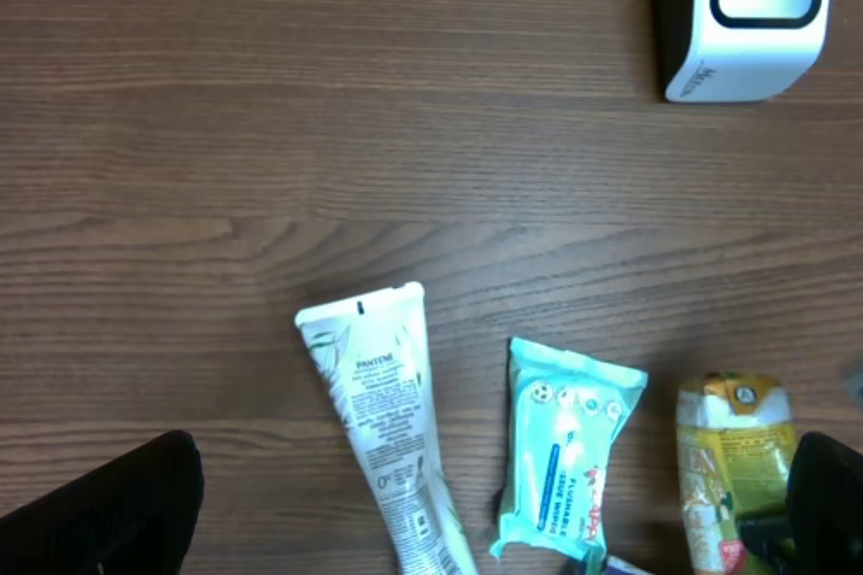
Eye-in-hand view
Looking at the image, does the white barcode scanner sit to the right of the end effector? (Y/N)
Y
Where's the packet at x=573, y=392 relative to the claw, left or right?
right
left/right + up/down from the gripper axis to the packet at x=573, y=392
right: 5.4 cm and down: 14.7 cm
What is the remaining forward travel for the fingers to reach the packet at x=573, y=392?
about 20.2 cm
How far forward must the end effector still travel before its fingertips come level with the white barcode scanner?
about 30.1 cm
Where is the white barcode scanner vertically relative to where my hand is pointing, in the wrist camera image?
up: 6.7 cm
